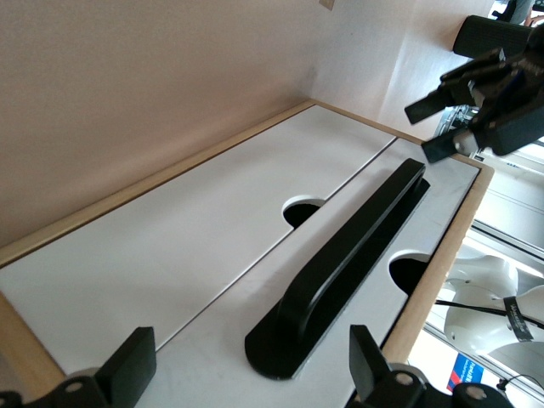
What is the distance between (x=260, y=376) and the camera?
154 mm

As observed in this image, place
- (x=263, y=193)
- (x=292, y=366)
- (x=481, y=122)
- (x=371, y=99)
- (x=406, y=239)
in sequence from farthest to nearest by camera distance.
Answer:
(x=371, y=99) > (x=481, y=122) > (x=263, y=193) > (x=406, y=239) > (x=292, y=366)

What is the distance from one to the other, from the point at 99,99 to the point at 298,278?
155 mm

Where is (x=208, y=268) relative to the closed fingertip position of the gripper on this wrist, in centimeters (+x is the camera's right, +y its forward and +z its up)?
(-2.9, 3.5, 2.6)

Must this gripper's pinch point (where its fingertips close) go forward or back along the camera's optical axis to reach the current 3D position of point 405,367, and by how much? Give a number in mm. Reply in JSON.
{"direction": "back", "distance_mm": 53}

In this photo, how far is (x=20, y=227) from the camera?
19.1cm

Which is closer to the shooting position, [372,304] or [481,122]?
[372,304]

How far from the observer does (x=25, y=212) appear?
0.619 feet

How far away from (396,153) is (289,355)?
0.227 m

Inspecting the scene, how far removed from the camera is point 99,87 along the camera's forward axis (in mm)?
189

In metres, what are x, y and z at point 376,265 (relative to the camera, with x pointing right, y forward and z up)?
(0.066, 0.211, -0.037)

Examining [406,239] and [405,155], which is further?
[405,155]

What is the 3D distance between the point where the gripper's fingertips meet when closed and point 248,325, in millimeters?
10

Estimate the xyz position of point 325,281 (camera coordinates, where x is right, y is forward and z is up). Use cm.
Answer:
(2.6, 16.6, -3.7)

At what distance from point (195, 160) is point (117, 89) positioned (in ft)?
0.292

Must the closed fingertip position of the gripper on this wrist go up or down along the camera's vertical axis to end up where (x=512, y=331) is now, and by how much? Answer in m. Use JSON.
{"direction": "down", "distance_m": 0.189}

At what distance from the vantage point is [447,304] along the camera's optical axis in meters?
0.740

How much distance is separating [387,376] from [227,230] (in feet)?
0.460

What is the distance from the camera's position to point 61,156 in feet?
0.624

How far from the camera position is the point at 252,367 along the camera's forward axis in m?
0.157

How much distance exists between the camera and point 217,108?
0.276 meters

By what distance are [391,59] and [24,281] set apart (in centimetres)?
58.6

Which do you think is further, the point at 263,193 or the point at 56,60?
the point at 263,193

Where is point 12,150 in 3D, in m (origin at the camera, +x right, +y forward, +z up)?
(-0.135, 0.168, 0.030)

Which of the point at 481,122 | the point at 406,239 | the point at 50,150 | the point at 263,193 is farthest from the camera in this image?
the point at 481,122

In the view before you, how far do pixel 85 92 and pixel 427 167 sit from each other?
0.278 metres

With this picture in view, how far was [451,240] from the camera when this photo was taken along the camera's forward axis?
232mm
